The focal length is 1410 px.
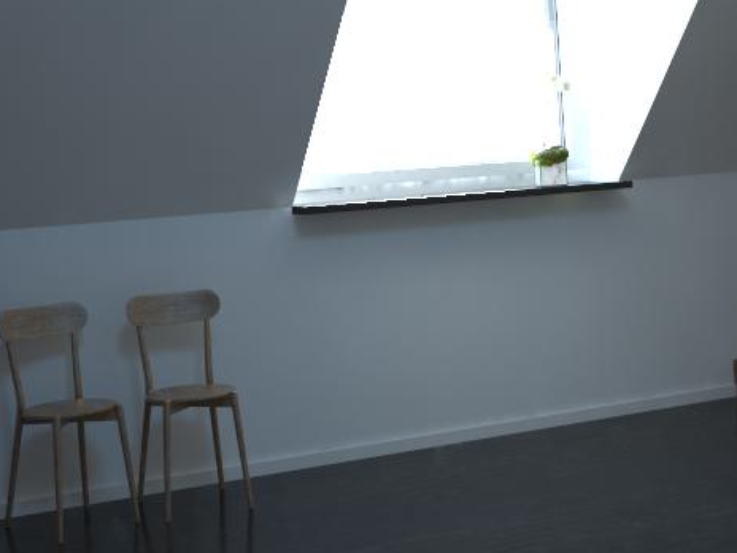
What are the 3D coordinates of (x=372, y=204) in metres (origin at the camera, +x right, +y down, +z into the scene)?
(0.01, -0.27, 5.15)

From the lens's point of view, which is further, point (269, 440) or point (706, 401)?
point (706, 401)

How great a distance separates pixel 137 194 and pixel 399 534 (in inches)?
58.0

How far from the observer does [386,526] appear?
435 centimetres

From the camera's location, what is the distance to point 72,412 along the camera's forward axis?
14.6 ft

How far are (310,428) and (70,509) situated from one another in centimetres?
91

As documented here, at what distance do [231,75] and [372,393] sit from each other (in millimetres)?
1392

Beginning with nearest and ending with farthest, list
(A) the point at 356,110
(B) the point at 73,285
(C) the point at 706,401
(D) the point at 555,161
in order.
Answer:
(B) the point at 73,285, (D) the point at 555,161, (C) the point at 706,401, (A) the point at 356,110

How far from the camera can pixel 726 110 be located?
5.68m

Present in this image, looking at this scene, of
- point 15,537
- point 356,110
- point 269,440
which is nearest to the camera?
point 15,537

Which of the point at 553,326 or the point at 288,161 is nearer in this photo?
the point at 288,161

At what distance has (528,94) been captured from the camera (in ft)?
72.3

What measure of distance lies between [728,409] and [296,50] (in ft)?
7.96

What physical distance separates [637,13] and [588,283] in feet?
3.61

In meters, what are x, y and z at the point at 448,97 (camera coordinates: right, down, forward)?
(1.25, -2.79, 21.82)

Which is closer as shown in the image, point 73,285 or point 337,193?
point 73,285

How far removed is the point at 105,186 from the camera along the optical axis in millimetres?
4733

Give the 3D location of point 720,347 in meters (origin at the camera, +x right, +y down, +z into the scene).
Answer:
(1.49, 0.30, 6.00)

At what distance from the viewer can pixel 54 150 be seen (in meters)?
4.54

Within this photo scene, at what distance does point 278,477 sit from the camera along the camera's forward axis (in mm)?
5089

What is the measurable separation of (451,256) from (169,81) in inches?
56.7

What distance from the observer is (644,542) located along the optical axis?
4.01m

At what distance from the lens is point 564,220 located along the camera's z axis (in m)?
5.64
